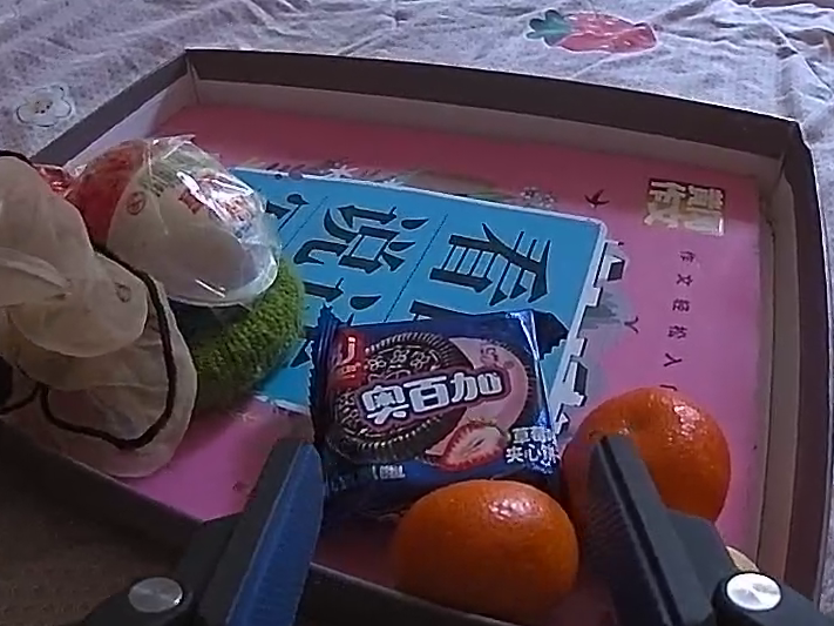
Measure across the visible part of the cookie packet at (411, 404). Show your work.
Physical span ≈ 5.6 cm
Opposite edges: (312, 417), (543, 387)
Span in the image = √((543 − 312)² + (417 − 387)²) = 233 px
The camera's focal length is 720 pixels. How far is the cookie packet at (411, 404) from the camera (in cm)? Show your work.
Distance = focal length × physical span / span in the image = 720 × 5.6 / 233 = 17.3 cm
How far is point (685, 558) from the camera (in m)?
0.08
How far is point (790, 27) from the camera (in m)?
0.42
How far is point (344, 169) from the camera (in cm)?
30.3
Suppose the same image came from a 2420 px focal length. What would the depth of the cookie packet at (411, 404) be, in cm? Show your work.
Distance = focal length × physical span / span in the image = 2420 × 5.6 / 233 = 58.2 cm
